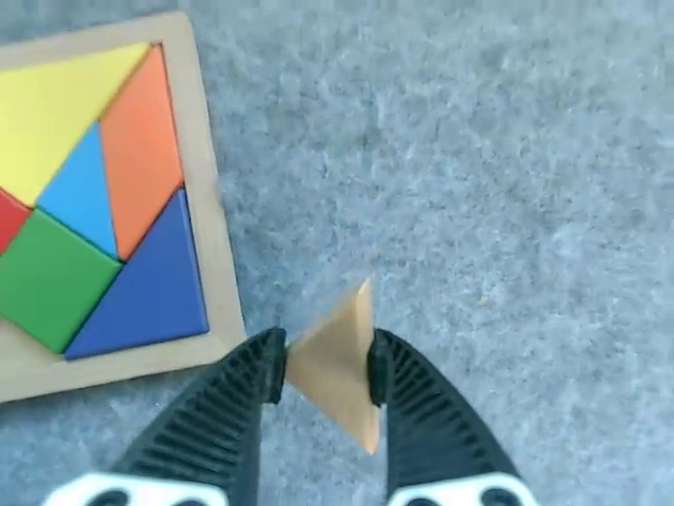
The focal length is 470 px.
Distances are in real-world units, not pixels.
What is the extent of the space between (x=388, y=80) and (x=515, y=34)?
0.160 ft

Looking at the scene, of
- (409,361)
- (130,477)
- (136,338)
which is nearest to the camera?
(130,477)

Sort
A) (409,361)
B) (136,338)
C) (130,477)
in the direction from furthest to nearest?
(136,338) > (409,361) > (130,477)

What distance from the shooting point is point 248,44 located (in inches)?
6.77

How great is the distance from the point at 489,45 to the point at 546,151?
43 millimetres

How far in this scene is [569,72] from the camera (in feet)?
0.554

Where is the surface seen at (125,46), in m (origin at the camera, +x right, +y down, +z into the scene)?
(-0.077, -0.071, 0.165)

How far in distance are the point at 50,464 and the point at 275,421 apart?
0.253 feet

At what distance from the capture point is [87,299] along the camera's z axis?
155 millimetres

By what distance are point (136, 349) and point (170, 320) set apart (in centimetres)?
1.4

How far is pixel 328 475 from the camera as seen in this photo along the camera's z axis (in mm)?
156

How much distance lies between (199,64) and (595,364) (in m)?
0.171

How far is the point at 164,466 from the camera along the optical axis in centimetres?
7.9

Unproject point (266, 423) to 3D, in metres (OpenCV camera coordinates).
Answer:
(-0.028, 0.056, 0.158)

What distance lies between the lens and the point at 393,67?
17.0 centimetres

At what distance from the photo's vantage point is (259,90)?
0.170m

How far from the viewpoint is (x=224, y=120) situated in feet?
0.554

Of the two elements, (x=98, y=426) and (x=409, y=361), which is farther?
(x=98, y=426)

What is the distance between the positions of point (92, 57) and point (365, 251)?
4.56 inches

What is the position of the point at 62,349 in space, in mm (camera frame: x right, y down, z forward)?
(-92, 31, 153)

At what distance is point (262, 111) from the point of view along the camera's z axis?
0.554 feet

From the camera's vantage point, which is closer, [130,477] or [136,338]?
[130,477]
